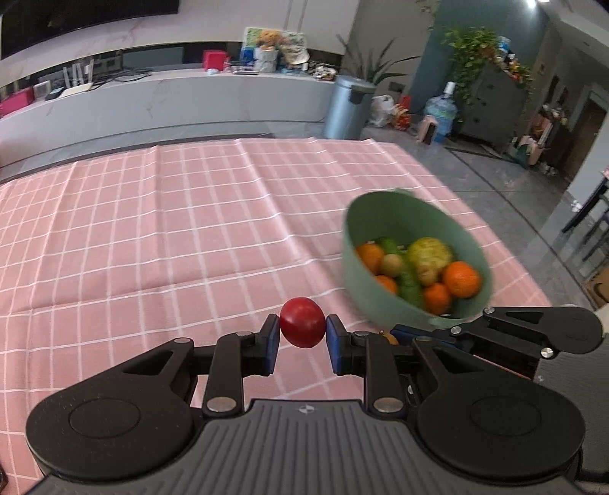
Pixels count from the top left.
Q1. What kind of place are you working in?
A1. It looks like an indoor living space with a tiled floor, potted plants and a long, low counter along the wall.

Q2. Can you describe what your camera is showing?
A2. My gripper is holding a small red fruit above a table with a pink checked cloth, next to a green bowl of mixed fruit, with a room in the background.

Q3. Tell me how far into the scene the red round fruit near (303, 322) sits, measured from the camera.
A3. around 0.15 m

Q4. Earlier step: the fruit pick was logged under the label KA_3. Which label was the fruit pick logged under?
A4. KA_3

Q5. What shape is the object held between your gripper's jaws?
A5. It is round, almost like a ball.

